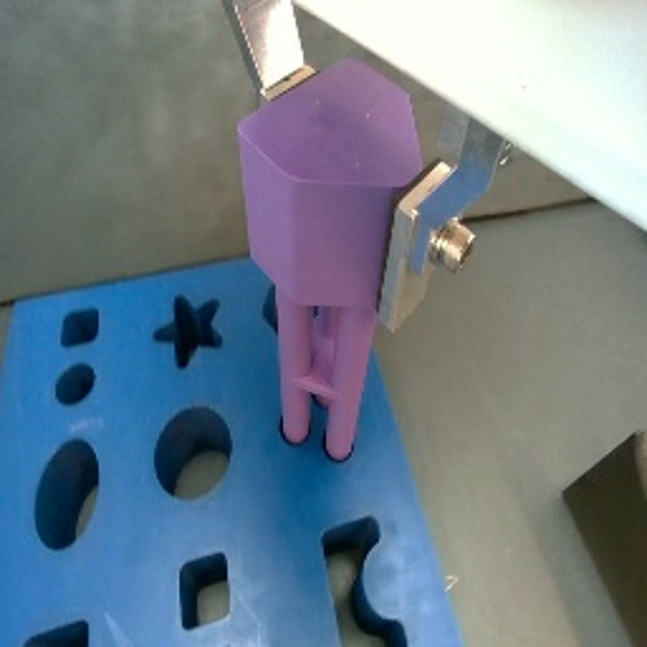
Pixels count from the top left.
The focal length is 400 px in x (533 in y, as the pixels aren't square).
1. what's the real distance the surface at x=387, y=544 to the surface at x=59, y=261
30.2 cm.
2. what's the real distance the surface at x=377, y=466 to the surface at x=198, y=135
24.9 cm.
3. what's the real distance the surface at x=420, y=102 to the surface at x=304, y=127
27.4 cm.
4. what is distance of the surface at x=59, y=261 to the camera
32.3 cm.
5. Given the surface at x=420, y=102 and the surface at x=304, y=127, return the one farther from the camera.
The surface at x=420, y=102.
